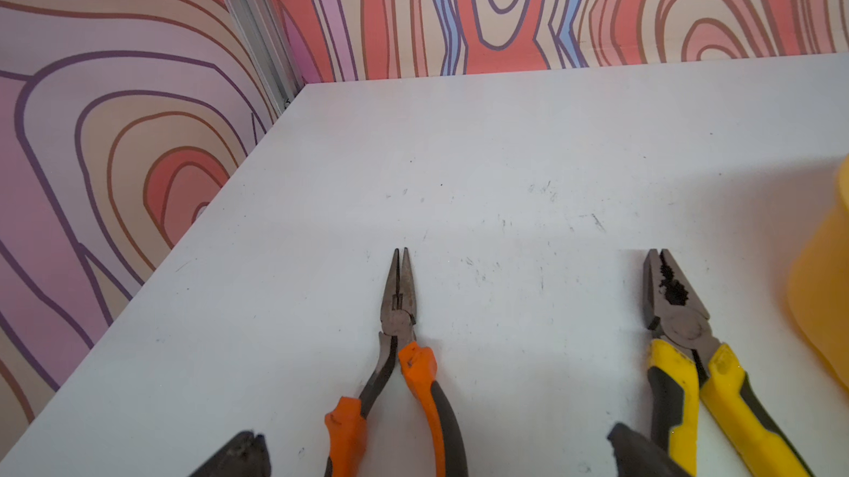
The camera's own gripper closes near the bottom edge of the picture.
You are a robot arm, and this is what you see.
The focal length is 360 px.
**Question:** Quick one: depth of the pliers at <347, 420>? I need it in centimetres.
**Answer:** 15.9 centimetres

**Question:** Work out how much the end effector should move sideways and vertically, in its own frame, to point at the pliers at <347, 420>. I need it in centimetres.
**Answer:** 3.8 centimetres left, 4.7 centimetres down

